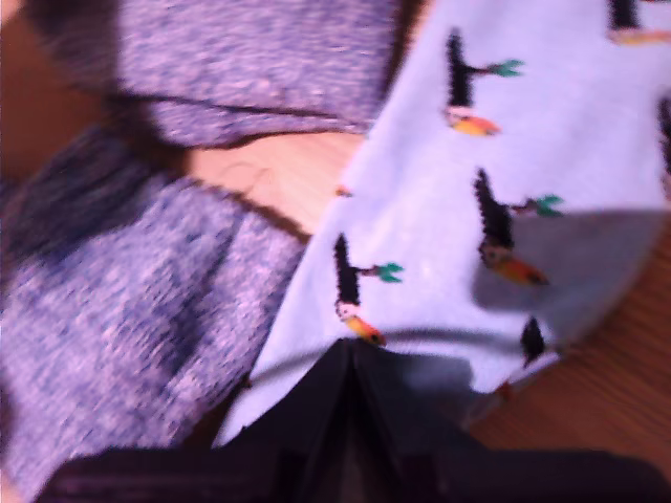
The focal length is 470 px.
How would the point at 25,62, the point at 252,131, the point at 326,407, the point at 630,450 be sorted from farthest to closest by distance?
1. the point at 25,62
2. the point at 252,131
3. the point at 630,450
4. the point at 326,407

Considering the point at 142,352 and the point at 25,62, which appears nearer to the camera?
the point at 142,352

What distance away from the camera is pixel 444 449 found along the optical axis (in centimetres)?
7.8

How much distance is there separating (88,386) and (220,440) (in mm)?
40

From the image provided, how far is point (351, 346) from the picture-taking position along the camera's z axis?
12.5cm

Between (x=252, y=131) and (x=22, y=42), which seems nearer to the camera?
(x=252, y=131)

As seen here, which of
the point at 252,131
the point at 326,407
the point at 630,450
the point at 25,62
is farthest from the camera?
the point at 25,62

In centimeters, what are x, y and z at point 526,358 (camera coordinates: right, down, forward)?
(4.6, 2.6, 12.0)

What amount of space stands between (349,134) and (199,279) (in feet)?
0.20

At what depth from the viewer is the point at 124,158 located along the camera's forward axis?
0.15 m

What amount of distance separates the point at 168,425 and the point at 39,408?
3.3 cm

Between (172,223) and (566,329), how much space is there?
10.8cm

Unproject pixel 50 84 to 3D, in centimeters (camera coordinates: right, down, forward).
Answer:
(-11.0, -6.4, 17.9)

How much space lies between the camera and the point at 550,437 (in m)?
0.12

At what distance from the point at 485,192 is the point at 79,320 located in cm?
11.2

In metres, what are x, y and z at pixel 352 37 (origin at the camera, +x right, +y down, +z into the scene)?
(0.003, -0.059, 0.129)

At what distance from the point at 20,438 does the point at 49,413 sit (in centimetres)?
1.2

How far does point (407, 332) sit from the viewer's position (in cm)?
12.8

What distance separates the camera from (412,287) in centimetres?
12.9

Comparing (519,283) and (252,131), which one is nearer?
(519,283)

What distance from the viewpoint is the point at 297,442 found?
7.9 centimetres

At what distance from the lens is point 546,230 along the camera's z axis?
0.12 metres

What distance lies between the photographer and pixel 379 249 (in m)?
0.13
